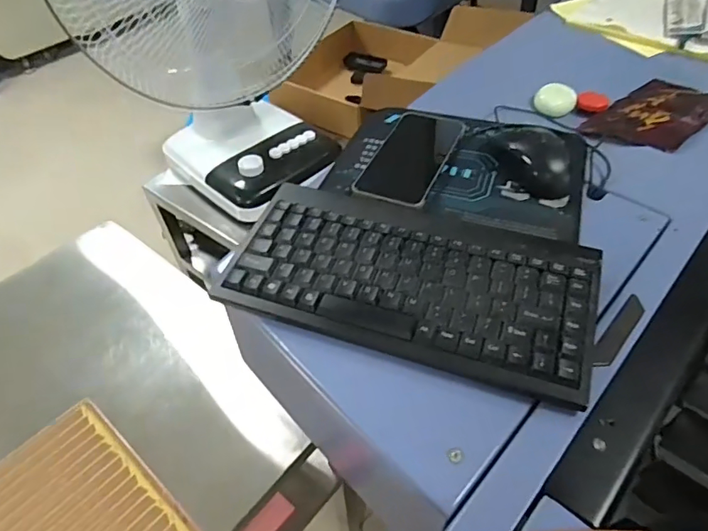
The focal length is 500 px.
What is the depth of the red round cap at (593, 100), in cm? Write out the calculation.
Opposite edges: (576, 102), (609, 102)
Actual size ~ 4.4 cm
Size in the image = 609 - 576 = 33 px
Distance from the camera = focal length * actual size / size in the image = 500 * 4.4 / 33 = 66.7 cm
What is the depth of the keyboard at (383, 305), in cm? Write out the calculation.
Opposite edges: (244, 240), (594, 337)
Actual size ~ 30.6 cm
Size in the image = sqrt((594 - 244)**2 + (337 - 240)**2) = 363 px
Distance from the camera = focal length * actual size / size in the image = 500 * 30.6 / 363 = 42.1 cm
